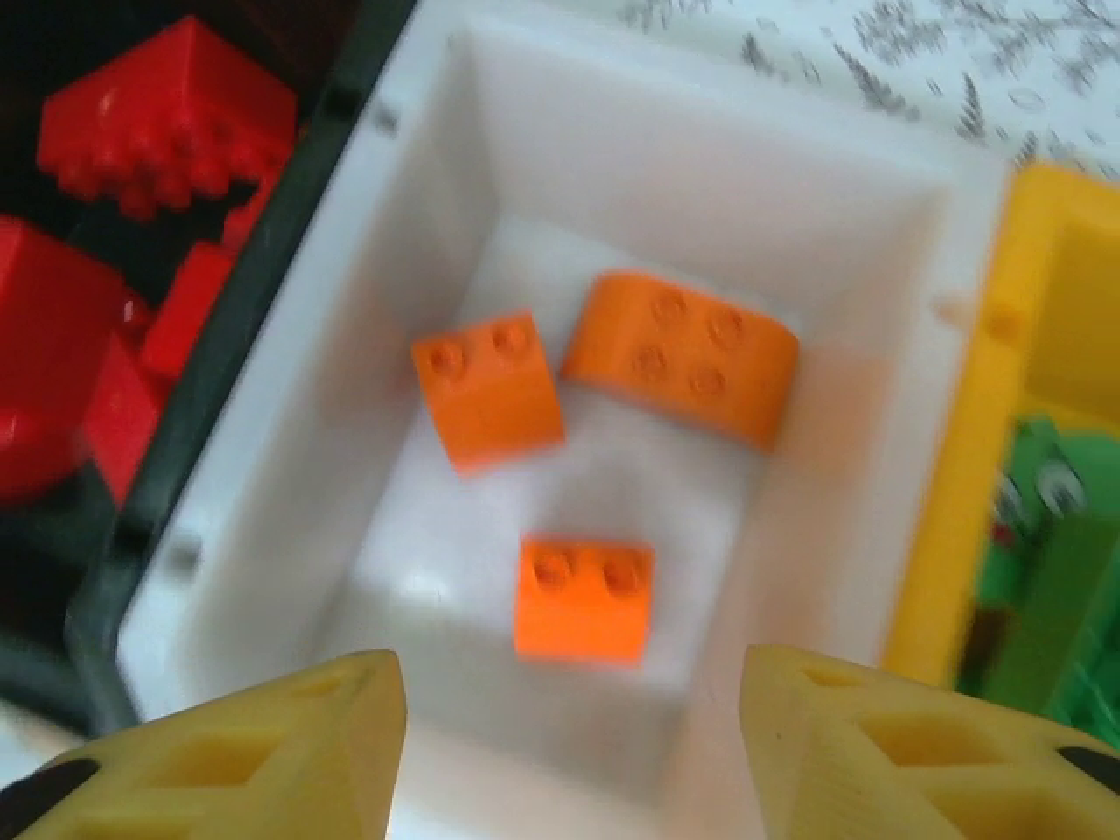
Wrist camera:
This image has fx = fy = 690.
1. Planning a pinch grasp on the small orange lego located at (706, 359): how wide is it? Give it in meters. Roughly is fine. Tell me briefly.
Just about 0.03 meters.
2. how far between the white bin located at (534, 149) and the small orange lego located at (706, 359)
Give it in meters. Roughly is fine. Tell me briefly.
0.07 meters or so.
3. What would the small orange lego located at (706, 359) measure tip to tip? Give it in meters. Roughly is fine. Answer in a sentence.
I'd guess 0.06 meters.
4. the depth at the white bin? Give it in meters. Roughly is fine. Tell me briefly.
Maybe 0.17 meters.
